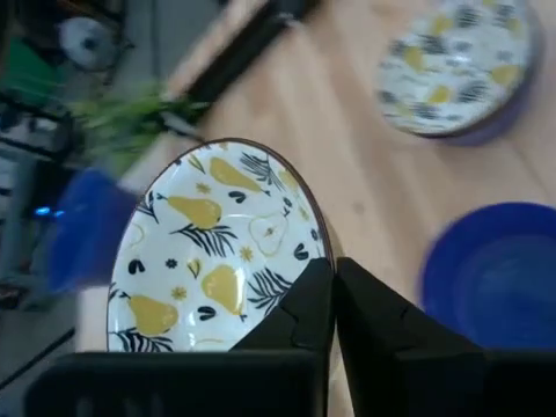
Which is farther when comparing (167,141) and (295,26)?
(167,141)

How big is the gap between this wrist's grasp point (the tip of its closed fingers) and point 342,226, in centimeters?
28.7

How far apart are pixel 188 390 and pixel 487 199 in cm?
31.1

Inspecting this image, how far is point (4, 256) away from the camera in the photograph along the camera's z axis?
141.84 inches

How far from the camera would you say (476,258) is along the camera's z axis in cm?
27.1

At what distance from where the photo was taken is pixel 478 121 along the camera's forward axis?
0.257 m

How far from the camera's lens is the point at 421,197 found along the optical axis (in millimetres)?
334

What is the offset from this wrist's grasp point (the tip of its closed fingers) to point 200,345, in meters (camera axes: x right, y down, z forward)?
(-0.046, 0.033, 0.037)

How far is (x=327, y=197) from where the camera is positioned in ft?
1.368

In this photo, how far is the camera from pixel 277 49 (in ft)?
1.848

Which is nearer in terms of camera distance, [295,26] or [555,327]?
[555,327]

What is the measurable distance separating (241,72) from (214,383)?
62.7 centimetres

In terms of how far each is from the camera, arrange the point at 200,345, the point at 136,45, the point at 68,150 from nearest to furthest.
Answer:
the point at 200,345 → the point at 136,45 → the point at 68,150

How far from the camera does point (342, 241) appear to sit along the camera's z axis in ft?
1.266

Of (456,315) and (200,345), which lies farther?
(456,315)

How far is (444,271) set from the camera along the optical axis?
268 mm

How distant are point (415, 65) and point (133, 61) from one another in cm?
380.0

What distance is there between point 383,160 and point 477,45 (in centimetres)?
12.8

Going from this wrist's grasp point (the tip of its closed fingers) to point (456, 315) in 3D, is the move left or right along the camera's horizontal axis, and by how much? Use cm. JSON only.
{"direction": "right", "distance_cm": 11.9}

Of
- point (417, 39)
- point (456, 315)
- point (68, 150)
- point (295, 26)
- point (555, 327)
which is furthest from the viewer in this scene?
point (68, 150)

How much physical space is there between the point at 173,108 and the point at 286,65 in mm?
221

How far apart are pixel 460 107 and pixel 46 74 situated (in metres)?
4.921

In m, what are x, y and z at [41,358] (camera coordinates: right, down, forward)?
(-2.046, 1.302, 3.331)

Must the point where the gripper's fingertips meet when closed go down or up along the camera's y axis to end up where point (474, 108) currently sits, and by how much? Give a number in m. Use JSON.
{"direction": "up", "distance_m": 0.105}

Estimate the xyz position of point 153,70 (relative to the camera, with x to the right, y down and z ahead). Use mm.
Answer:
(-1025, -1145, 3171)

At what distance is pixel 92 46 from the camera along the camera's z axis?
3.902 metres

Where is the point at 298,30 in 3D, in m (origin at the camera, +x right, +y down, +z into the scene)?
(0.030, -0.255, 0.537)
